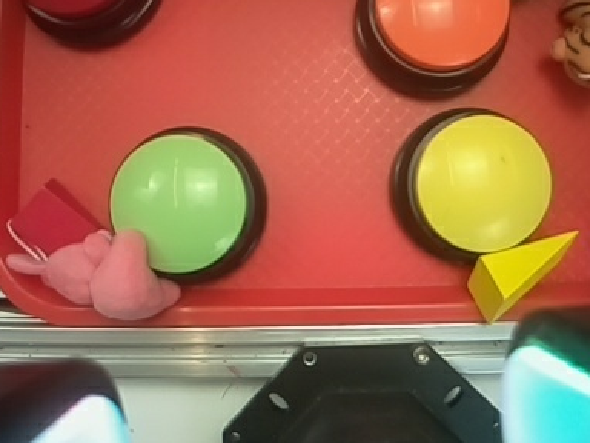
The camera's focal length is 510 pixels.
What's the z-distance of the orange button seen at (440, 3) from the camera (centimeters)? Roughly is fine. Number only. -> 26
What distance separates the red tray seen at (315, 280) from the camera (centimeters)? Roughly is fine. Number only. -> 30
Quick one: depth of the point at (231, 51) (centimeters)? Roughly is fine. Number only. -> 30
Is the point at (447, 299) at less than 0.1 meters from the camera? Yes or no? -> No
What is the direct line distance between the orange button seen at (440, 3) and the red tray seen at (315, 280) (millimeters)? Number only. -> 166
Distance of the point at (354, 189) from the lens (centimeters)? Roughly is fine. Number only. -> 30
